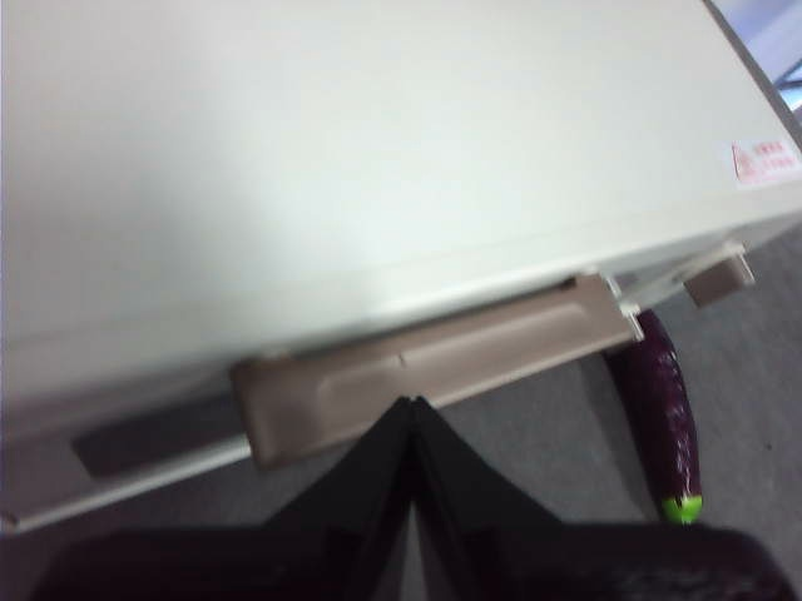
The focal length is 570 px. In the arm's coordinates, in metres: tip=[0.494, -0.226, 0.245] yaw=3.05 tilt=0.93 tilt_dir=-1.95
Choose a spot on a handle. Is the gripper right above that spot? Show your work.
Handle: pixel (439, 364)
Spot straight below the gripper: (386, 460)
Gap right in the picture ≈ 0.020 m
Gap up in the picture ≈ 0.033 m
Picture right, in the arm's axes = (cos(yaw), sin(yaw)) = (cos(3.05), sin(3.05)) = (-0.996, 0.091)
Picture up, in the arm's axes = (-sin(yaw), cos(yaw)) = (-0.091, -0.996)
Move = gap right * picture right + gap up * picture up = 0.020 * (-0.996, 0.091) + 0.033 * (-0.091, -0.996) = (-0.023, -0.031) m
Target = tip + move = (0.494, -0.226) + (-0.023, -0.031) = (0.471, -0.257) m
Distance to move = sqrt((-0.023)^2 + (-0.031)^2) = 0.039 m
Lined up (within 0.02 m)? 0.039 >= 0.02, so no
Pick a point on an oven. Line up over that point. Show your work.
Oven: pixel (351, 163)
Spot straight below the gripper: (386, 460)
Gap right in the picture ≈ -0.014 m
Gap up in the picture ≈ 0.087 m
Picture right, in the arm's axes = (cos(yaw), sin(yaw)) = (cos(3.05), sin(3.05)) = (-0.996, 0.091)
Picture up, in the arm's axes = (-sin(yaw), cos(yaw)) = (-0.091, -0.996)
Move = gap right * picture right + gap up * picture up = -0.014 * (-0.996, 0.091) + 0.087 * (-0.091, -0.996) = (0.006, -0.088) m
Target = tip + move = (0.494, -0.226) + (0.006, -0.088) = (0.500, -0.314) m
Distance to move = sqrt(0.006^2 + (-0.088)^2) = 0.088 m
Lined up already (within 0.02 m)? 0.088 >= 0.02, so no
